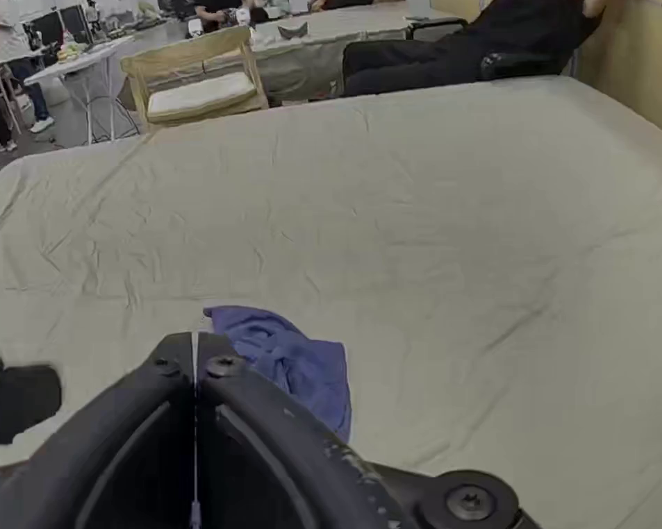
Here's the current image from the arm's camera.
Input: Would the point at <320, 287> be more than 96 cm from the camera in this shot?
A: Yes
B: No
Output: B
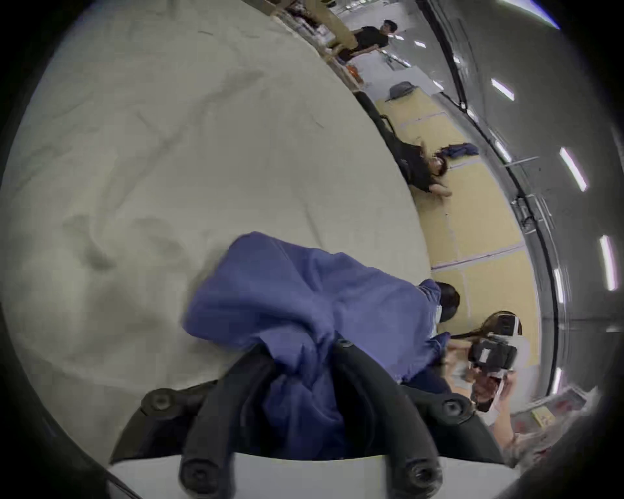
Input: Would the point at <458, 195> be more than 60 cm from the camera in this shot?
A: Yes
B: No
Output: A
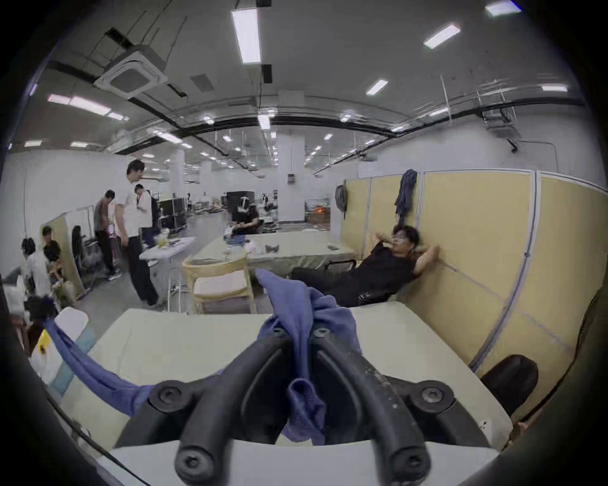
Input: Would the point at <421, 305> be more than 200 cm from the camera in this shot?
A: Yes
B: No
Output: B
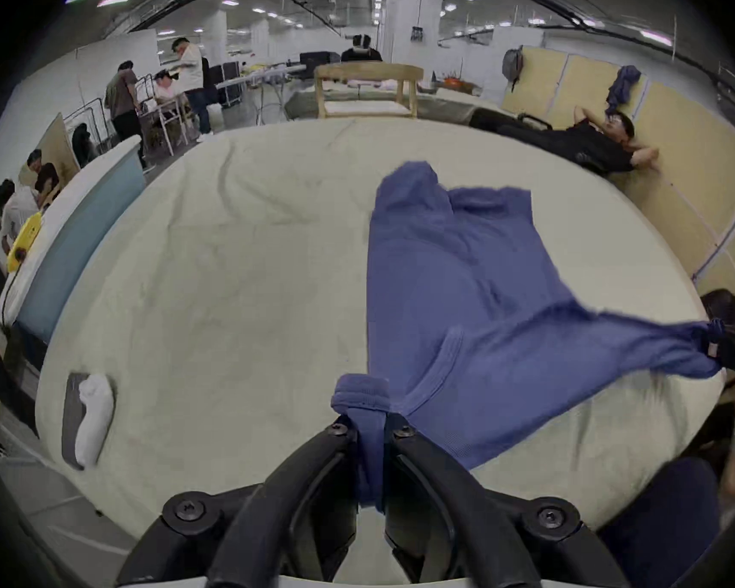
Input: Would the point at <509, 116> be more than 240 cm from the camera in this shot?
A: Yes
B: No
Output: B
